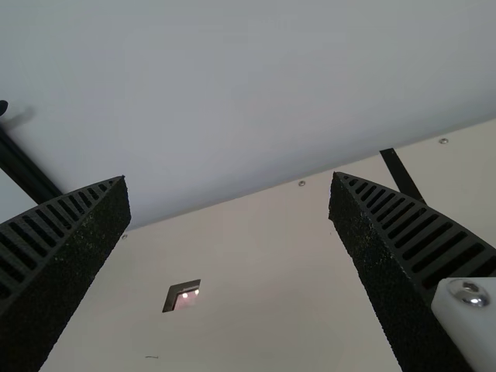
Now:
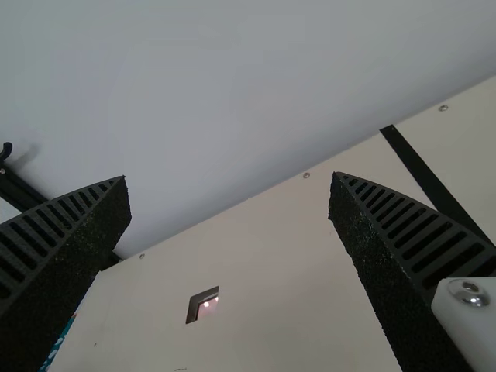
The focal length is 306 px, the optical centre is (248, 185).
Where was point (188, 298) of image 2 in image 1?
[168, 287]
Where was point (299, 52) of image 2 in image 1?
[315, 62]
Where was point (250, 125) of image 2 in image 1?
[254, 125]
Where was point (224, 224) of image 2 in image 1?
[213, 218]
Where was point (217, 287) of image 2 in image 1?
[198, 281]
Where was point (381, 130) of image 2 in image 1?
[381, 152]
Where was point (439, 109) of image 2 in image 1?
[440, 141]
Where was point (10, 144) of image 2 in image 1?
[6, 103]
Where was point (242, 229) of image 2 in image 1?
[231, 226]
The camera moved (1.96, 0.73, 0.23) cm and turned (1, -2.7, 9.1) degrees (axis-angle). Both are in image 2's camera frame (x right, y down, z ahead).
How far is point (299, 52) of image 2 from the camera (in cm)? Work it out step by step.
Match in image 1: (315, 62)
Lens distortion: small
Corrected for the turn = (315, 62) rotated by (-1, 2.7, -9.1) degrees = (310, 57)
Shift in x = 310 - 299 = 11 px
Pixels from centre = 310 - 248 = 62 px
Depth = (focal length · move right - pixels from centre · move ahead) / shift = (306 · 1.96 - 62 · 0.23) / 11 = (599.76 - 14.26) / 11 = 585.5 / 11 = 53.2 cm
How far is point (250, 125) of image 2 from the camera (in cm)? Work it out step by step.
Match in image 1: (254, 125)
Lens distortion: small
Corrected for the turn = (254, 125) rotated by (-1, 2.7, -9.1) degrees = (259, 129)
Shift in x = 259 - 250 = 9 px, too small to triangulate
Estimated depth ≈ 62.5 cm
